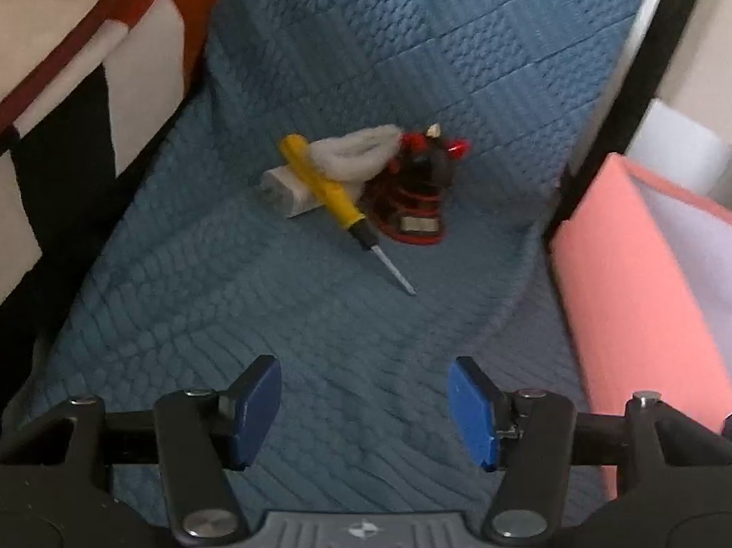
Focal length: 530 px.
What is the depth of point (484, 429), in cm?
10.4
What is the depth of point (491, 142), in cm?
49.8
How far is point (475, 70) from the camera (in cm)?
46.0
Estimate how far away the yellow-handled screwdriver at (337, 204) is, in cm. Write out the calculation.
True size ≈ 17.1 cm
Opposite edges: (284, 137), (411, 295)
Size in the image = √((411 − 284)² + (295 − 137)²) = 203 px
Distance from the camera = focal length × true size ÷ size in the image = 530 × 17.1 ÷ 203 = 44.6 cm
